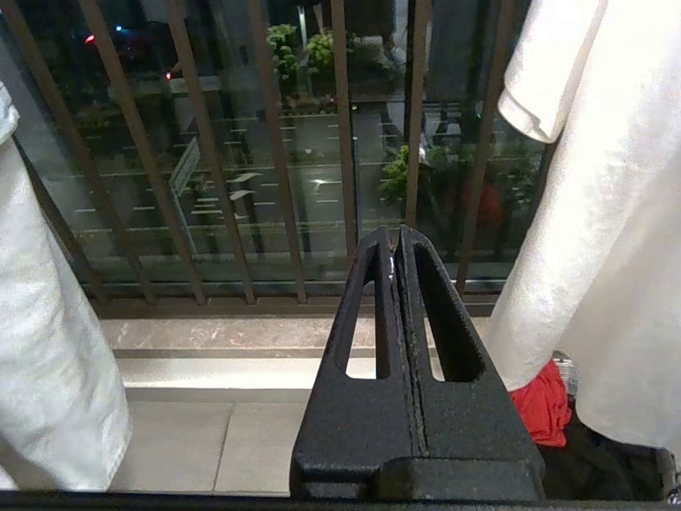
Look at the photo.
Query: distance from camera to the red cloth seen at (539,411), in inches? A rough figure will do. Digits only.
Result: 32
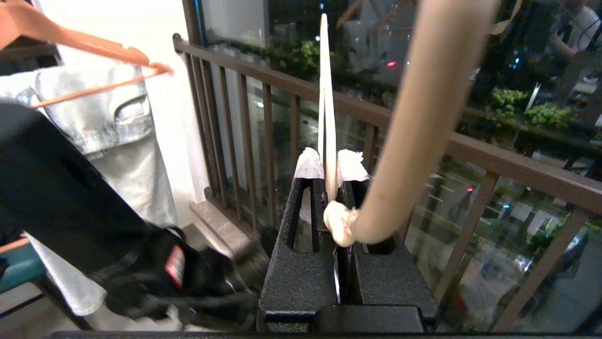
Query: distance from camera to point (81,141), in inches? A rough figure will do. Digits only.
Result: 31
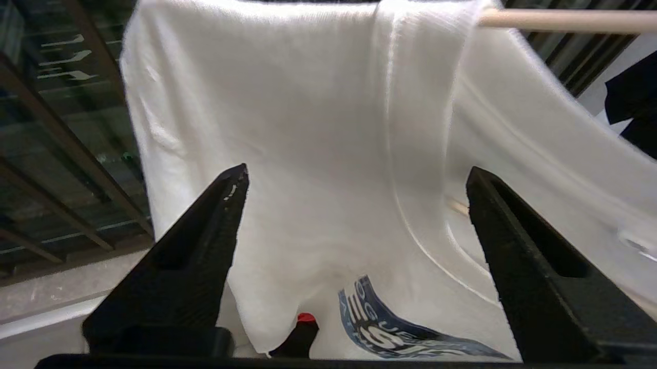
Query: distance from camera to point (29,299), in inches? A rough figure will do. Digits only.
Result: 38
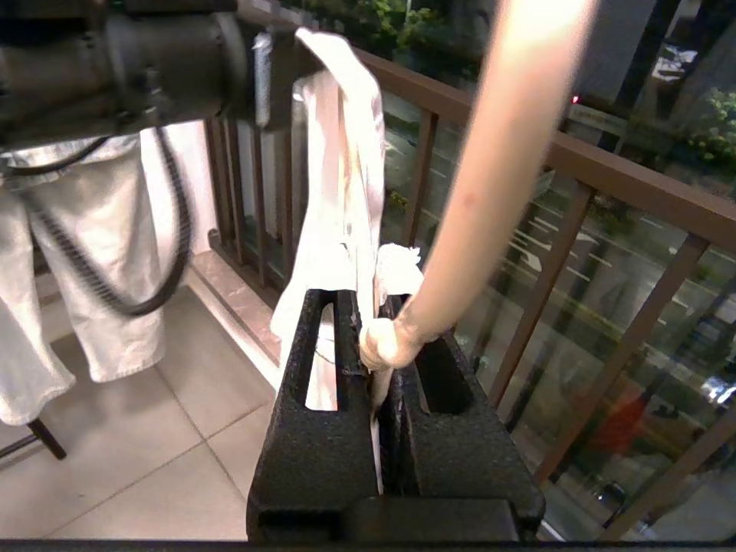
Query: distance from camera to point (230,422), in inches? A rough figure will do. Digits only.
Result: 57
